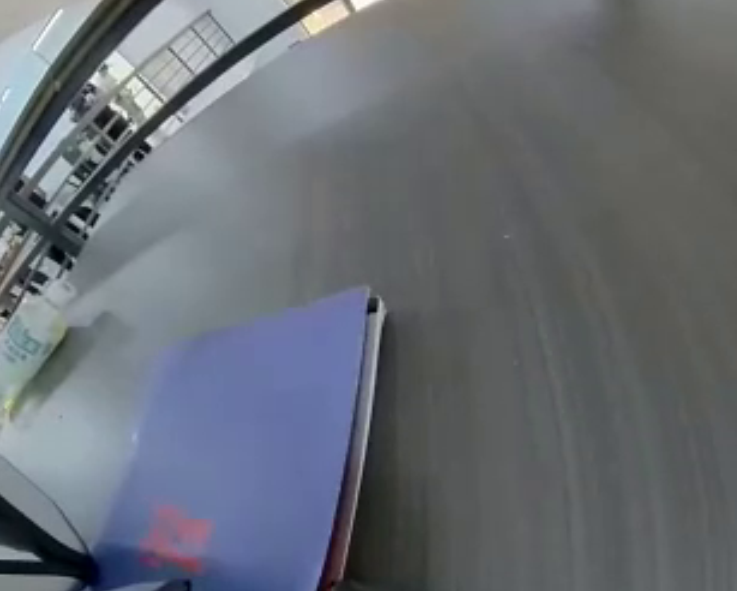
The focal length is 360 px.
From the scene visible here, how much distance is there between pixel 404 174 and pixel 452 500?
6.29 inches

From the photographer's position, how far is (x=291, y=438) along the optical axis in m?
0.123

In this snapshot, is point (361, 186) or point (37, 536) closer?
point (37, 536)

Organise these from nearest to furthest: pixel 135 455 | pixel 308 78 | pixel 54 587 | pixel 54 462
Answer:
pixel 54 587
pixel 135 455
pixel 54 462
pixel 308 78

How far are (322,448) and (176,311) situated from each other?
6.64 inches

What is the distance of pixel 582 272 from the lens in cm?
12.5

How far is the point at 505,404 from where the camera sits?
0.351 ft

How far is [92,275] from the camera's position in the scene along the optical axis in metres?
0.396

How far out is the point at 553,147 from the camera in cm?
16.7

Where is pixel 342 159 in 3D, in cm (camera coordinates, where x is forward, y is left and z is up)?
(24.1, 1.4, 8.7)

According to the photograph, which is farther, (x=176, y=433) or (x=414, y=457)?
(x=176, y=433)

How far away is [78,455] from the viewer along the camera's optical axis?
0.185 m

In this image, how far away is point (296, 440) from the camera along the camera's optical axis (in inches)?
4.80

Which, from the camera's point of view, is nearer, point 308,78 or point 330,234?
point 330,234

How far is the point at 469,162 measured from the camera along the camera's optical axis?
0.605 ft

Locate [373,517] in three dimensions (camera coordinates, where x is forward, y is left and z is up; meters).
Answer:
(0.099, -0.005, -0.066)

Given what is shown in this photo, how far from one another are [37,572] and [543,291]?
0.785 ft

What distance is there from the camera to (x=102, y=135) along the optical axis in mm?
3072

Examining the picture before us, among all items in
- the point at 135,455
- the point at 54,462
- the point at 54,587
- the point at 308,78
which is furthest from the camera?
the point at 308,78

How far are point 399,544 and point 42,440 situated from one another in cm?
33.7

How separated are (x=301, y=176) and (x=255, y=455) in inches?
7.59

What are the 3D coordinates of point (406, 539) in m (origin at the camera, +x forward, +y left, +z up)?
(0.091, -0.015, -0.068)

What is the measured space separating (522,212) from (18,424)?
0.500 m
